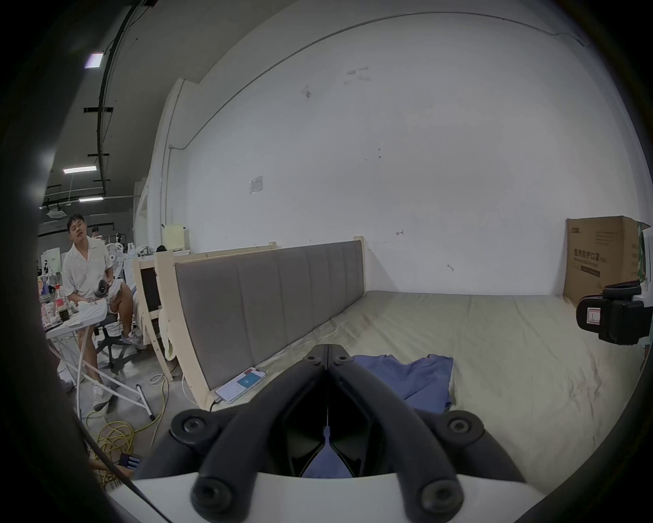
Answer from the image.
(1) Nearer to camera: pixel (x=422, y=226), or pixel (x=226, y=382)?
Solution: Pixel (x=226, y=382)
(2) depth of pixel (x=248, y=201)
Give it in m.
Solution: Approx. 1.92 m
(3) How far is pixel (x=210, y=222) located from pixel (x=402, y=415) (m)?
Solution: Approx. 2.97 m
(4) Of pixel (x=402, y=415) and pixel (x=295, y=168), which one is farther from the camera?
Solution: Pixel (x=295, y=168)
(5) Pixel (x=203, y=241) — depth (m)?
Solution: Approx. 2.60 m
